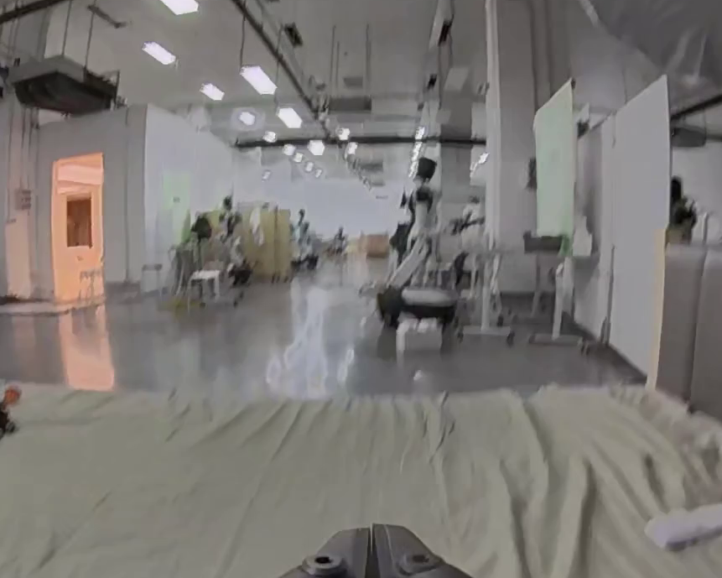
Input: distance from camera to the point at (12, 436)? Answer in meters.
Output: Around 0.759 m.
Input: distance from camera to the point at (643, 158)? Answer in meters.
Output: Depth: 2.547 m.
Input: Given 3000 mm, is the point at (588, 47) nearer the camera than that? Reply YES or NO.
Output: NO
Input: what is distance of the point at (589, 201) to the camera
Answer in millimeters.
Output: Around 3651 mm.
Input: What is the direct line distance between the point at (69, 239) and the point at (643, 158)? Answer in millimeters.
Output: Approximately 7735 mm.
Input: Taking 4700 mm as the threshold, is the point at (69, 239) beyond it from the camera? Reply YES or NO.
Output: YES
